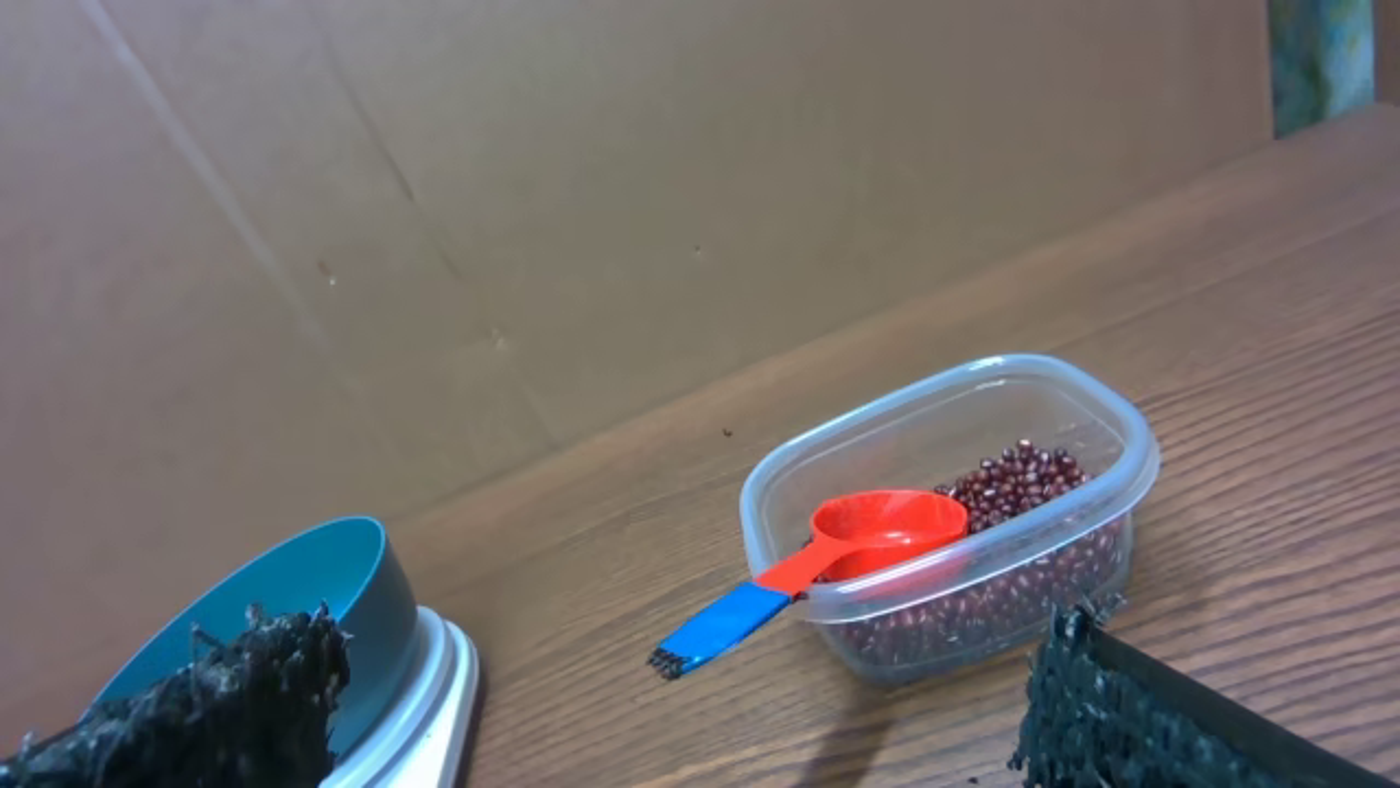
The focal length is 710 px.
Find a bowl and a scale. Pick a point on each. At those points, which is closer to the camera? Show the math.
Bowl: at (915, 620), depth ≈ 25.9 cm
Scale: at (405, 754), depth ≈ 34.3 cm
Comparison: 25.9 < 34.3
Closer: bowl
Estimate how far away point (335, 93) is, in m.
0.534
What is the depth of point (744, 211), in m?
0.579
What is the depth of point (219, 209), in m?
0.563
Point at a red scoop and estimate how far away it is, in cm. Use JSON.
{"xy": [882, 526], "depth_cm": 31.5}
